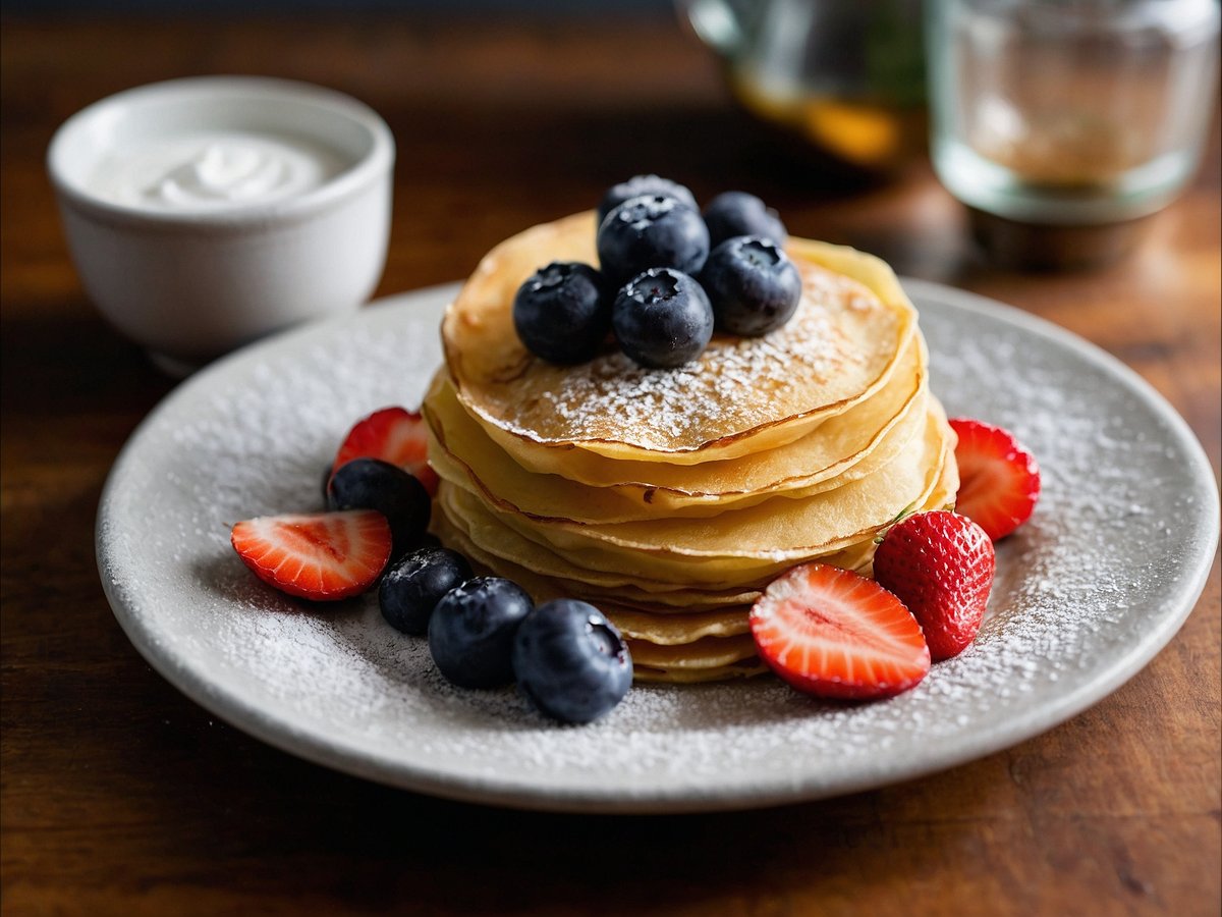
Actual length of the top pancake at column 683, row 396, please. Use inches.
It's 3.1 in long.
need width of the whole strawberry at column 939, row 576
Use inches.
I'd put it at 1.0 in.
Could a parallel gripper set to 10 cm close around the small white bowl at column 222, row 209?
yes
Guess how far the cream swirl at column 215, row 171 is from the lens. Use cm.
Depth: 47.7 cm.
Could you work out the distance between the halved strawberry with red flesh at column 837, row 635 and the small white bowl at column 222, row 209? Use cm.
roughly 17.7 cm
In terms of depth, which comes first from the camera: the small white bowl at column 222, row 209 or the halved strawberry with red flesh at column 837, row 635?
Going with the halved strawberry with red flesh.
